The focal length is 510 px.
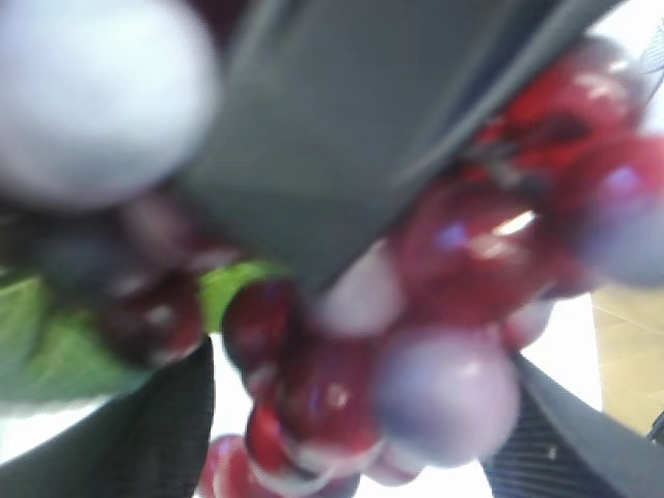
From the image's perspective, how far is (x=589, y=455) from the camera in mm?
71

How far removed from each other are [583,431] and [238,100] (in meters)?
0.069

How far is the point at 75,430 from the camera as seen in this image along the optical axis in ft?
0.257

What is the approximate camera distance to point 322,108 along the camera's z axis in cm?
6.2

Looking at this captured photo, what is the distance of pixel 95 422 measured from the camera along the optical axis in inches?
3.16

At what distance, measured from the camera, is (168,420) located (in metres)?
0.090

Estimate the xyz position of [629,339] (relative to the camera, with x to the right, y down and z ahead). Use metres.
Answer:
(1.189, 0.432, 2.067)

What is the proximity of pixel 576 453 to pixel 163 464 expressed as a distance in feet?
0.215

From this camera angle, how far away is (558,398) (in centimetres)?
8.7

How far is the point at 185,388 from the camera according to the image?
98mm

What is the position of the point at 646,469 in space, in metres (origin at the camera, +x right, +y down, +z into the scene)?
(0.041, 0.031, 0.067)

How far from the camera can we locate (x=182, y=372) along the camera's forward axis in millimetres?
98

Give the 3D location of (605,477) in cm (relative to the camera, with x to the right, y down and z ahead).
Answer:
(3.4, 3.1, 6.5)

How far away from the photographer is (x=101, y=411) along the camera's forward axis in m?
0.084

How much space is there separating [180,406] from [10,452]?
13.22 inches
